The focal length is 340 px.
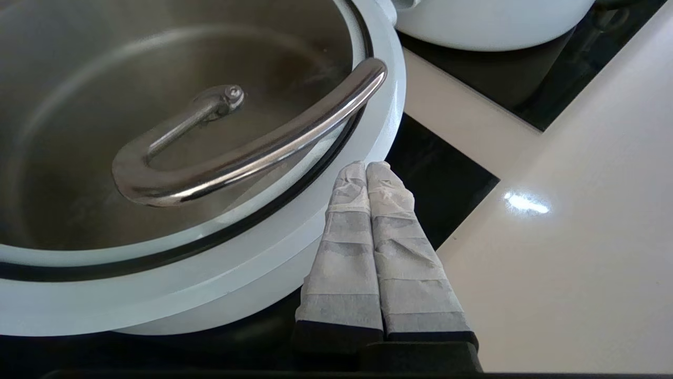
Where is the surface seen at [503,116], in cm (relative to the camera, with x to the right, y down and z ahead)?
(18.2, -8.5, 37.2)

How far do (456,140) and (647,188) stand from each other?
7.44 inches

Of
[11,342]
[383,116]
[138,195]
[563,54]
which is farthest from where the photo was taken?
[563,54]

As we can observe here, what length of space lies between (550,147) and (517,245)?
12.6cm

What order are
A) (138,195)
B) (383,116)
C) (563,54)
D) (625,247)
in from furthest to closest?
(563,54) → (625,247) → (383,116) → (138,195)

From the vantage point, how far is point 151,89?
350mm

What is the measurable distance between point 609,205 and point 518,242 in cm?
10.6

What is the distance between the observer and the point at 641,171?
34.2cm

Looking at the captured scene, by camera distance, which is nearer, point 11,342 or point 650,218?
point 11,342

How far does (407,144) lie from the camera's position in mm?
348

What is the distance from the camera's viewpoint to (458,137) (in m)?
0.356

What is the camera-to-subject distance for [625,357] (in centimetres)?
25.5

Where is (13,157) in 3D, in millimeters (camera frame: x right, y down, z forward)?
(-273, -31, 284)

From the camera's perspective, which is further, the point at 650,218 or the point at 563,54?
the point at 563,54

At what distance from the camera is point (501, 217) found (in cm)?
31.1

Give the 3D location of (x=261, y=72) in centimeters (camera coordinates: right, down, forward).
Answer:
(-7.9, -12.7, 35.5)

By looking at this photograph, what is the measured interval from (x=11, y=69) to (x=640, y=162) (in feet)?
1.931

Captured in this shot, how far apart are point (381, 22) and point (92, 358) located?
0.316 m

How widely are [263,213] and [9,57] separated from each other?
0.283 m

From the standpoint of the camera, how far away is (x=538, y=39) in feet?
1.316

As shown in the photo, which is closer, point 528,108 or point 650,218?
point 650,218

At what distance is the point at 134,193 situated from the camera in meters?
0.107

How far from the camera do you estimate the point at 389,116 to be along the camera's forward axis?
20.0cm
